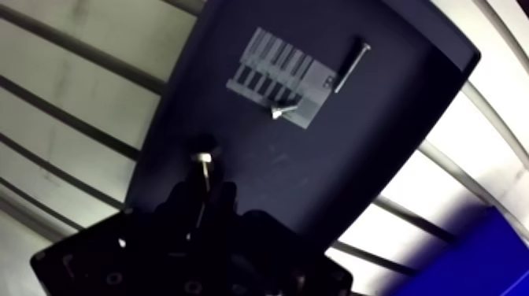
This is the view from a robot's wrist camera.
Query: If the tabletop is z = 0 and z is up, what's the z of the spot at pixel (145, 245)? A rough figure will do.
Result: Around 9 cm.
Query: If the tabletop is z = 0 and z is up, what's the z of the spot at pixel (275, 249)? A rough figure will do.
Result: Around 8 cm.
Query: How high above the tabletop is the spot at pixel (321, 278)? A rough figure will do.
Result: Around 10 cm.
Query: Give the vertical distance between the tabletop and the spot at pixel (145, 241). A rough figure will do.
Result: Around 8 cm.
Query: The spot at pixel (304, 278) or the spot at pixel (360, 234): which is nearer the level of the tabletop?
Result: The spot at pixel (360, 234).
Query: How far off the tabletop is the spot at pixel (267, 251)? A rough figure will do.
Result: Around 8 cm.
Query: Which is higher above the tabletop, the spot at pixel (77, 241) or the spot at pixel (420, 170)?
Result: The spot at pixel (77, 241).
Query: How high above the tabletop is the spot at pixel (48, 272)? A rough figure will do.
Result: Around 10 cm.
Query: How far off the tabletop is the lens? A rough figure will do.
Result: Around 16 cm.
